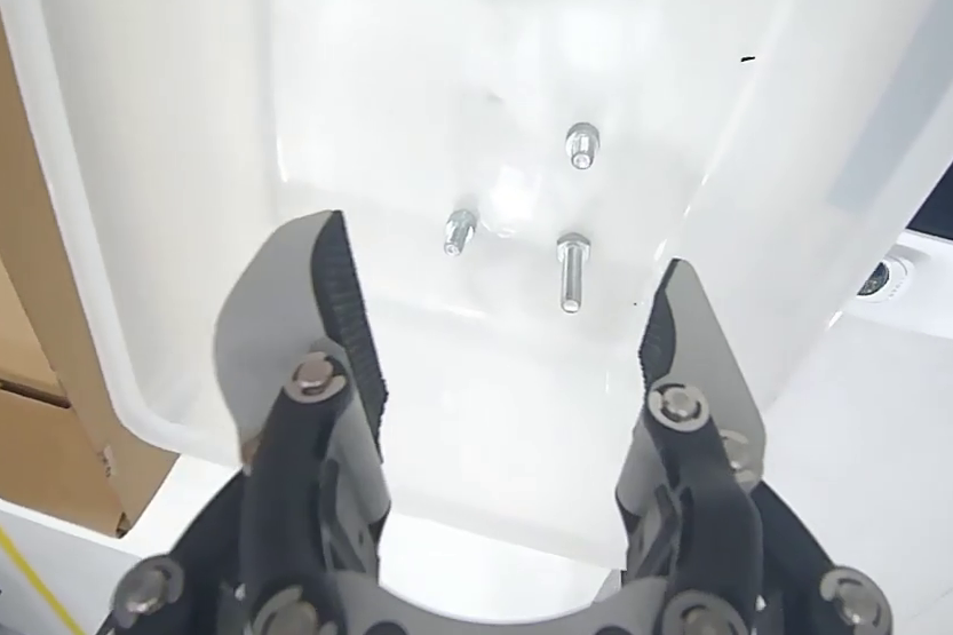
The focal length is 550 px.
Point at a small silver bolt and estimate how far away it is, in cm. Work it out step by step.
Position in the image: (576, 247)
Edge pixels: (573, 232), (573, 312)
Size in the image = 312 - 232 = 80 px
True size: about 3.3 cm
Distance = focal length * true size / size in the image = 550 * 3.3 / 80 = 22.7 cm
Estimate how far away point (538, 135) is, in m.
0.208
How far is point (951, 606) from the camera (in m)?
1.489
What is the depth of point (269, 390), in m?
0.094
